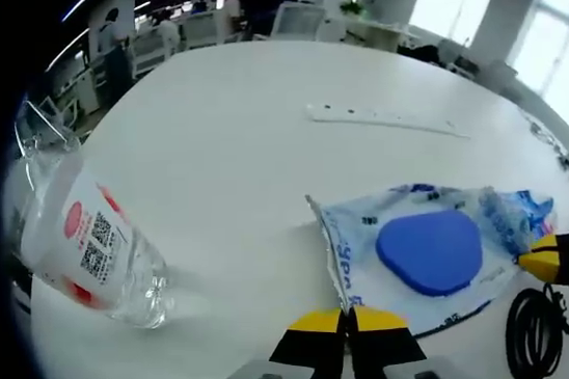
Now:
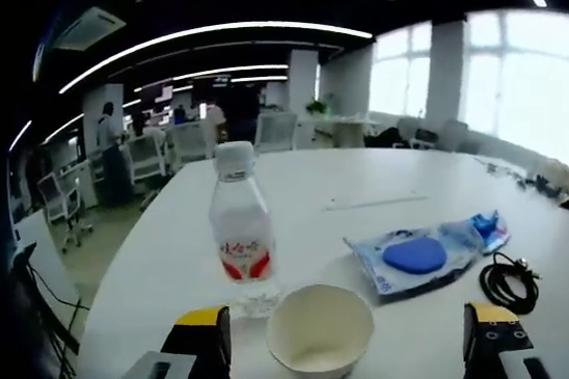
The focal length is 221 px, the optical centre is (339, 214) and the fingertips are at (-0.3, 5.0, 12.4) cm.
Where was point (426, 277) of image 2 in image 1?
[439, 308]
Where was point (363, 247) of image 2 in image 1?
[343, 215]
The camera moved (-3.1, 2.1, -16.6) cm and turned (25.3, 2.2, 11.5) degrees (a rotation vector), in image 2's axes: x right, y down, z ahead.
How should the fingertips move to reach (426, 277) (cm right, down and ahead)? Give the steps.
In image 1: (439, 308)
Lens distortion: large, but it has little effect on this depth
With the camera's turn undone = (439, 308) rotated by (-25.3, -2.2, -11.5) degrees = (494, 423)
Parallax in y = 423 − 277 = 146 px
Pixels from centre = 423 − 214 = 209 px
Depth = (focal length × move down − pixels from centre × move ahead) / parallax = (221 × 2.1 − 209 × (-16.6)) / 146 = (464.1 − (-3469.4)) / 146 = 3933.5 / 146 = 26.9 cm
Right of the camera ≈ 11.4 cm
Down from the camera ≈ 8.4 cm
From the fingertips = (right, down, depth) − fingertips = (11.4, 8.4, 26.9) − (-0.3, 5.0, 12.4) = (11.7, 3.4, 14.5) cm
Would closing now pinch that exact spot? no
